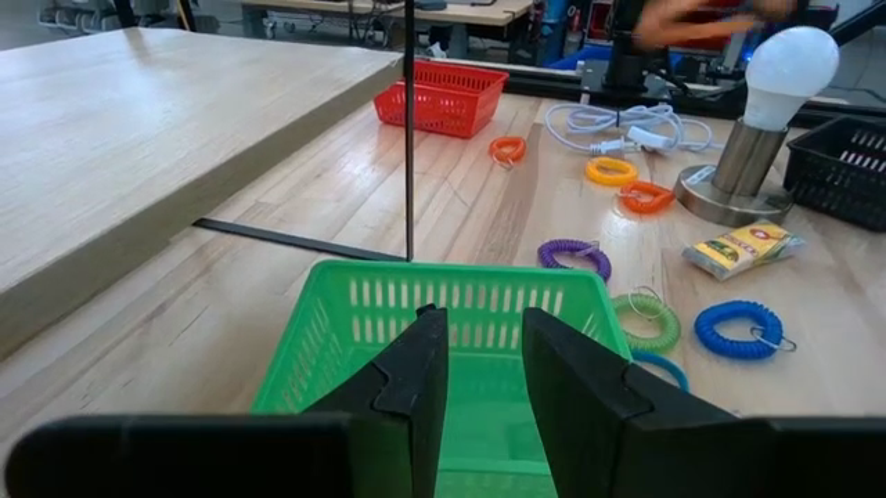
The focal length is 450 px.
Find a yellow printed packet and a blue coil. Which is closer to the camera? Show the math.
Yellow printed packet: at (757, 244), depth ~ 34.0 cm
Blue coil: at (742, 350), depth ~ 26.9 cm
Comparison: 26.9 < 34.0
Closer to the camera: blue coil
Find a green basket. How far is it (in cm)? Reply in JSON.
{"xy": [362, 298], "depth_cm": 25.0}
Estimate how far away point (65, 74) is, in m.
0.209
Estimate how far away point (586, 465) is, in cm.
7.0
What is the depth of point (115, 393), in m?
0.243
